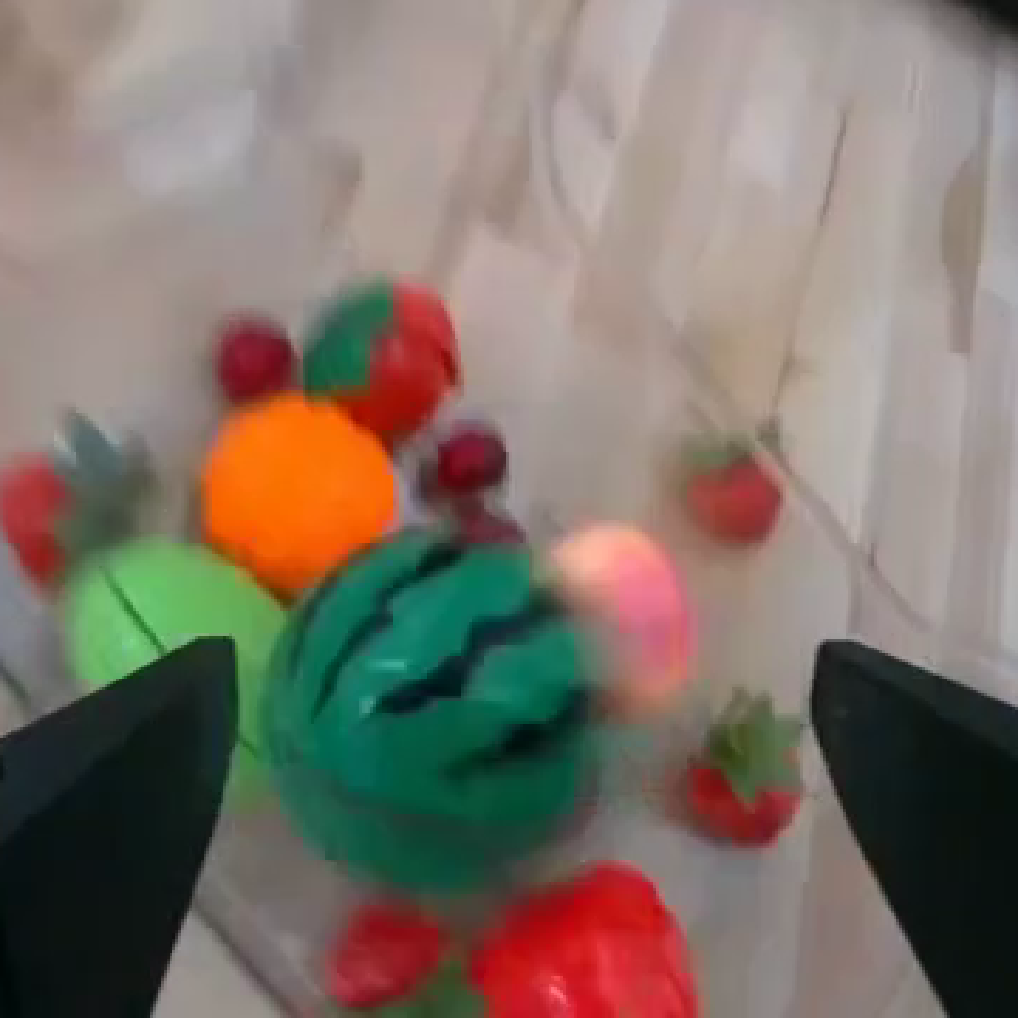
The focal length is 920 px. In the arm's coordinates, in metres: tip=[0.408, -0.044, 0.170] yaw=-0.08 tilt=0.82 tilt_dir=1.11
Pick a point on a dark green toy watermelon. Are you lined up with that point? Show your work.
Dark green toy watermelon: pixel (436, 705)
Spot straight below the gripper: (369, 760)
Offset right in the image ≈ 0.011 m
Offset up in the image ≈ 0.009 m
Image right, in the arm's axes = (cos(yaw), sin(yaw)) = (cos(-0.08), sin(-0.08)) = (0.997, -0.080)
Image up, in the arm's axes = (-sin(yaw), cos(yaw)) = (0.080, 0.997)
Move = offset right × image right + offset up × image up = 0.011 × (0.997, -0.080) + 0.009 × (0.080, 0.997) = (0.012, 0.008) m
New position = tip + move = (0.408, -0.044) + (0.012, 0.008) = (0.420, -0.036) m
Distance to move = √(0.012² + 0.008²) = 0.014 m
Lined up (within 0.02 m)? 0.014 < 0.02, so yes
